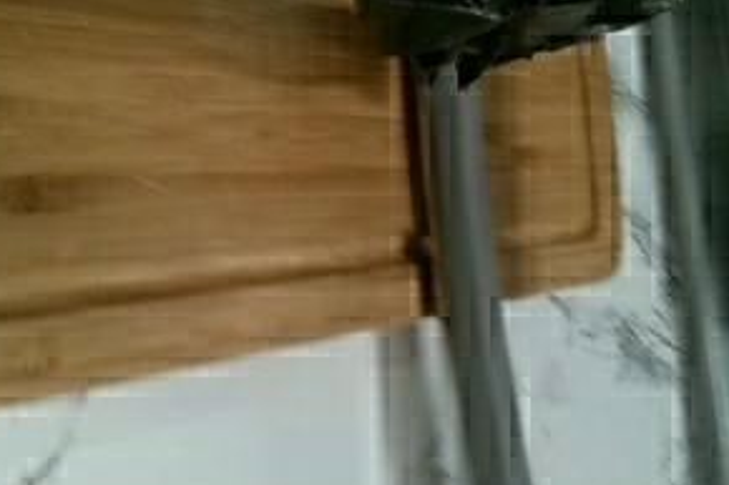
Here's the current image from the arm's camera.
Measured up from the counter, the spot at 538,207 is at 2 cm.
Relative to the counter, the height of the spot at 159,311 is 2 cm.
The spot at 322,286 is 2 cm above the counter.
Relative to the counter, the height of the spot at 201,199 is 2 cm.
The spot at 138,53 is 2 cm above the counter.
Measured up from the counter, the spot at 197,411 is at 0 cm.
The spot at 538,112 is 2 cm above the counter.
